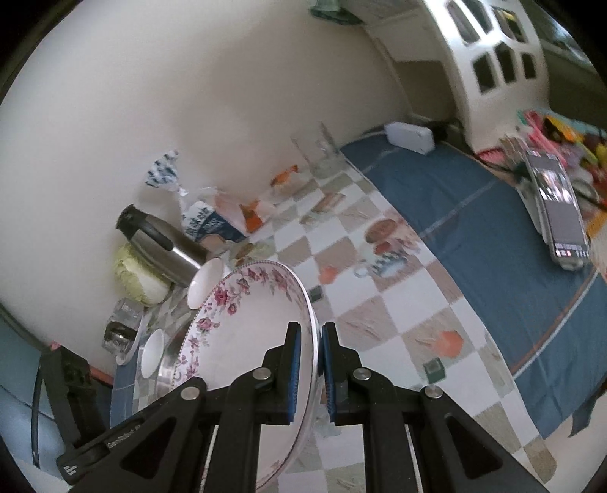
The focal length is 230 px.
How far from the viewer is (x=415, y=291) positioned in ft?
0.849

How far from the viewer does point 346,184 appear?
1.493ft

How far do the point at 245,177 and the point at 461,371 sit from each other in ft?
1.995

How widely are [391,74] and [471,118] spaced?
30.9 cm

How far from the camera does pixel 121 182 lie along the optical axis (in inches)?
18.44

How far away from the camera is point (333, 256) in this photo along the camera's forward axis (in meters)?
0.362

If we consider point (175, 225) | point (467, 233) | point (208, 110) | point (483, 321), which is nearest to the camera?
point (483, 321)

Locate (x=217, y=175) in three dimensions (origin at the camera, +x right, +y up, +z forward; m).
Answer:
(-0.237, 0.241, 0.543)

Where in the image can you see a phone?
(558,212)

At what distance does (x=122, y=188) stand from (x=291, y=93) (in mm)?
528

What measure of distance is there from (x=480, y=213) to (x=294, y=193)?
0.410 meters

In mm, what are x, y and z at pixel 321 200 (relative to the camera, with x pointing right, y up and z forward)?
(28, 138, 467)

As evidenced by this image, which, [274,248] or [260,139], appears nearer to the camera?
[274,248]

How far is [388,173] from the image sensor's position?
401mm

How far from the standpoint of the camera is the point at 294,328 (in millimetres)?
111

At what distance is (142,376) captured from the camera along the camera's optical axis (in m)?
0.488

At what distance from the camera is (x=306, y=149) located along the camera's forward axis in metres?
0.486

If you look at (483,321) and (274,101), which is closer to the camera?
(483,321)
